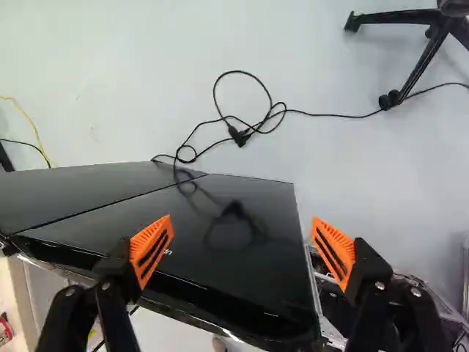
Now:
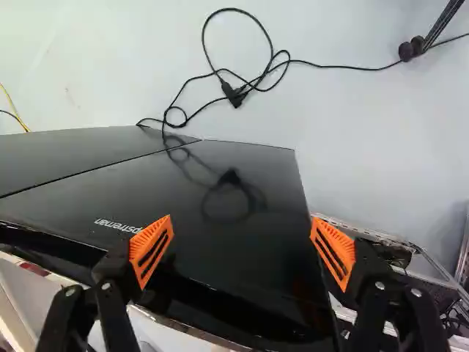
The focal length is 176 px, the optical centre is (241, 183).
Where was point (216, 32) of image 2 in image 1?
[225, 88]
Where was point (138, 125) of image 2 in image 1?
[152, 160]
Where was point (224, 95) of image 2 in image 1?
[230, 136]
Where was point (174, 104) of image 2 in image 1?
[186, 143]
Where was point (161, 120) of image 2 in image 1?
[173, 156]
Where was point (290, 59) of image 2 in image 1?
[286, 108]
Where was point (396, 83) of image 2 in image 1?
[379, 127]
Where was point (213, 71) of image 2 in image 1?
[221, 117]
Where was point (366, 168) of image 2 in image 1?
[361, 201]
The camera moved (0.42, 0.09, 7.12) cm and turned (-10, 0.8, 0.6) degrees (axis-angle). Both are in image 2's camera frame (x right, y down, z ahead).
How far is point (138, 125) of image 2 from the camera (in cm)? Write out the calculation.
Same point in image 1: (152, 160)
Lens distortion: small
With the camera's turn undone = (152, 160) rotated by (10, -0.8, -0.6) degrees = (145, 128)
Parallax in x = 145 - 138 = 7 px, too small to triangulate
Depth by eye ≈ 99.7 cm
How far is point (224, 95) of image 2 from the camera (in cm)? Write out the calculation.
Same point in image 1: (230, 136)
Lens distortion: small
With the camera's turn undone = (230, 136) rotated by (10, -0.8, -0.6) degrees = (226, 101)
Parallax in y = 101 - 95 = 6 px, too small to triangulate
Depth by eye ≈ 84.6 cm
